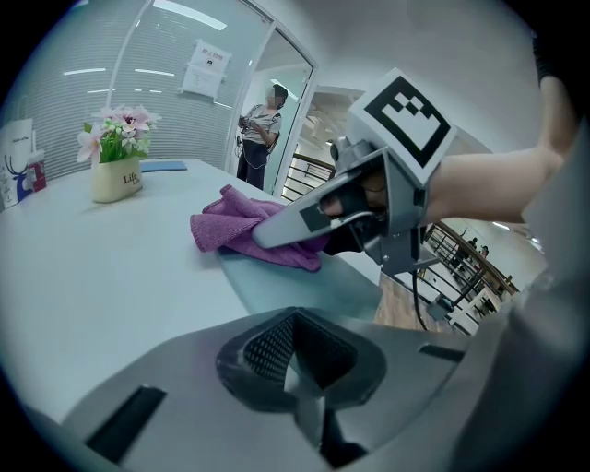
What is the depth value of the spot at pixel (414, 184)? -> The z-distance from the camera to the spot at pixel (414, 184) is 3.3 in.
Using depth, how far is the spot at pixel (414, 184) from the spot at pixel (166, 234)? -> The segment joining the spot at pixel (414, 184) and the spot at pixel (166, 234) has a length of 10.6 in.
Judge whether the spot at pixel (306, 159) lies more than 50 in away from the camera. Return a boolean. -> True
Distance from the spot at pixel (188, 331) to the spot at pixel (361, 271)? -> The spot at pixel (188, 331) lies at a distance from the spot at pixel (361, 271) of about 9.2 in.
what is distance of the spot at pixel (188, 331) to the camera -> From the viewpoint of this photo, the spot at pixel (188, 331) is 3.0 in away.
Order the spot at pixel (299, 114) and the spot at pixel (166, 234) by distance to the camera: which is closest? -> In this photo, of the spot at pixel (299, 114) and the spot at pixel (166, 234), the one closer to the camera is the spot at pixel (166, 234).
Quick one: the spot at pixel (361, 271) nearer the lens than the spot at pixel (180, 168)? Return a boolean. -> True
